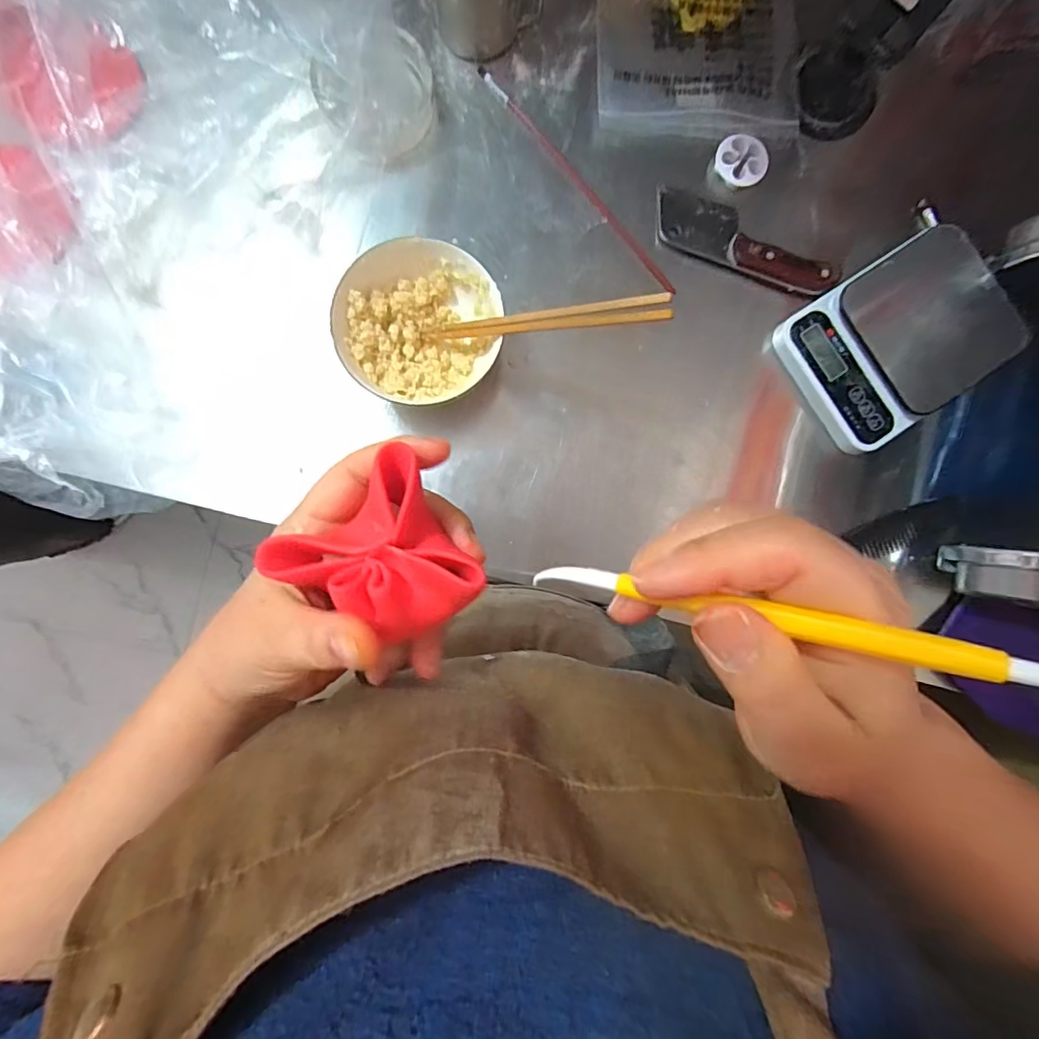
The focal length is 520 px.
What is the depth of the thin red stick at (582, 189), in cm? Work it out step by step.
Opposite edges: (478, 67), (676, 294)
Actual span across the line of sight ≈ 28.6 cm
Apparent span = sqrt((676 - 478)^2 + (294 - 67)^2) = 301 px
Depth = focal length * actual span / apparent span = 520 * 28.6 / 301 = 49.4 cm
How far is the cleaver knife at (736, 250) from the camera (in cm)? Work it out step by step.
Opposite edges: (656, 209), (839, 279)
Actual span across the line of sight ≈ 18.7 cm
Apparent span = sqrt((839 - 656)^2 + (279 - 209)^2) = 196 px
Depth = focal length * actual span / apparent span = 520 * 18.7 / 196 = 49.6 cm
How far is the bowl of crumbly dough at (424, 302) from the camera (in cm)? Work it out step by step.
Opposite edges: (330, 313), (503, 313)
Actual span across the line of sight ≈ 15.0 cm
Apparent span = 503 - 330 = 173 px
Depth = focal length * actual span / apparent span = 520 * 15.0 / 173 = 45.1 cm
